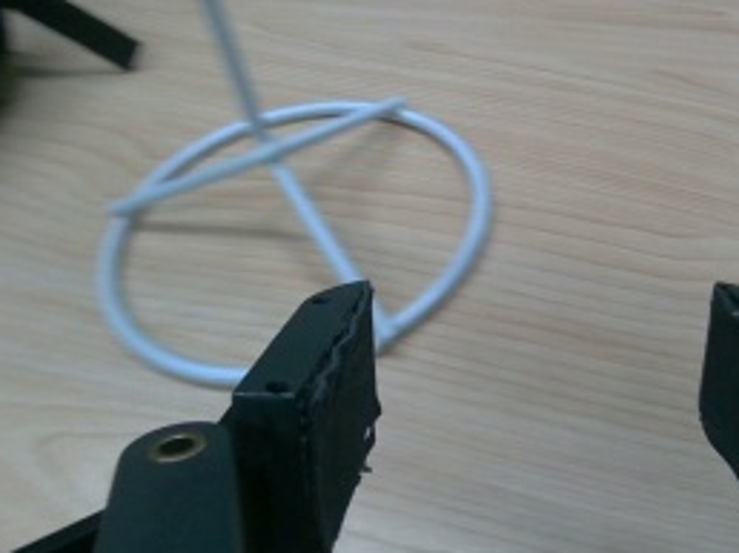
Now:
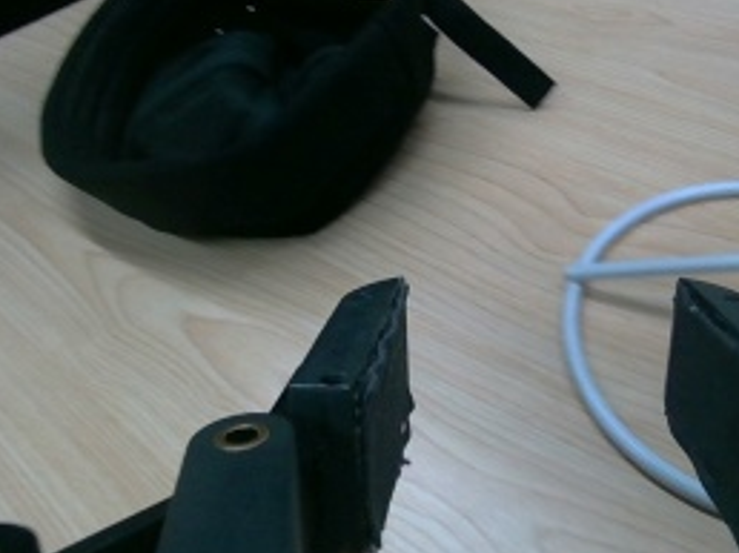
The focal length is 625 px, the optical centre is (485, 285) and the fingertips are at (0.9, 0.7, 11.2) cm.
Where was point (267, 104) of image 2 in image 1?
out of view
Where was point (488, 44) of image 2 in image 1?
[57, 11]
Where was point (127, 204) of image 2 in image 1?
out of view
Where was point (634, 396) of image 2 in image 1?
[162, 305]
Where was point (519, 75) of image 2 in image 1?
[100, 39]
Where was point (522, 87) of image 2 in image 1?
[111, 51]
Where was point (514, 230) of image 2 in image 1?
[81, 184]
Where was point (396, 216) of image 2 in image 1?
out of view
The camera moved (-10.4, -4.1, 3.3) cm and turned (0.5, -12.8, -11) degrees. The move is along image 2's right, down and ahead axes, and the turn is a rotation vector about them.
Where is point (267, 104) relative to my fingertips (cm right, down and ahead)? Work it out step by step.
Match in image 1: out of view, so can't triangulate
Estimated depth ≈ 27.6 cm
Right of the camera = (x − centre x) × depth ÷ focal length = (267 − 485) × 27.6 ÷ 625 = -9.6 cm
Down from the camera = (y − centre y) × depth ÷ focal length = (104 − 285) × 27.6 ÷ 625 = -8.0 cm
From the fingertips = (right, down, depth) − fingertips = (-9.6, -8.0, 27.6) − (0.9, 0.7, 11.2) = (-10.5, -8.7, 16.4) cm
Is that point where the fingertips would close? no
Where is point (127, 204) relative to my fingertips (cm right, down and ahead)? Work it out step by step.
Match in image 1: out of view, so can't triangulate
Estimated depth ≈ 24.5 cm
Right of the camera ≈ -14.2 cm
Down from the camera ≈ -3.2 cm
From the fingertips = (right, down, depth) − fingertips = (-14.2, -3.2, 24.5) − (0.9, 0.7, 11.2) = (-15.1, -3.9, 13.3) cm
Is that point where the fingertips would close? no
